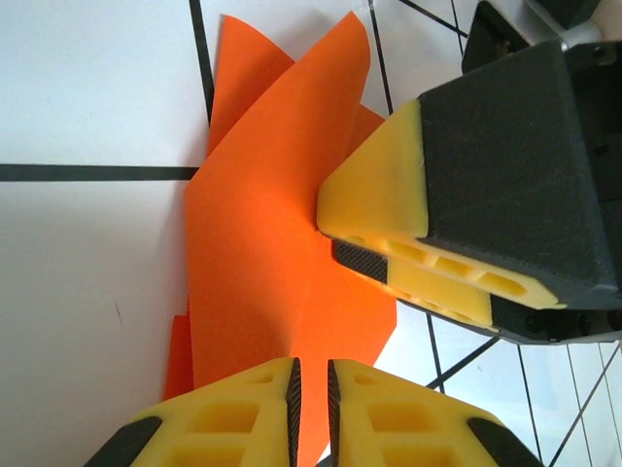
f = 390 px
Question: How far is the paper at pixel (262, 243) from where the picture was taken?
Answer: approx. 4.7in

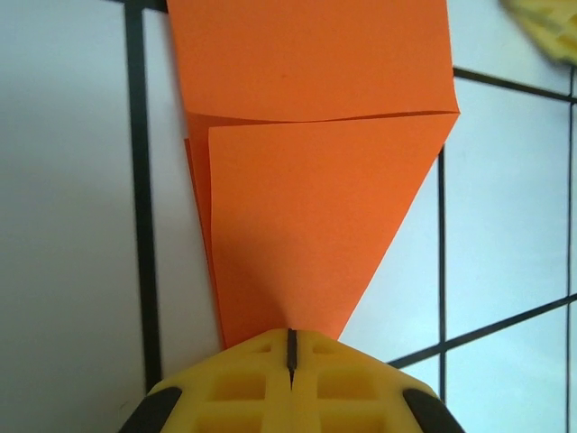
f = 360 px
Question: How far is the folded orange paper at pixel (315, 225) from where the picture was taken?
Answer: approx. 3.8in

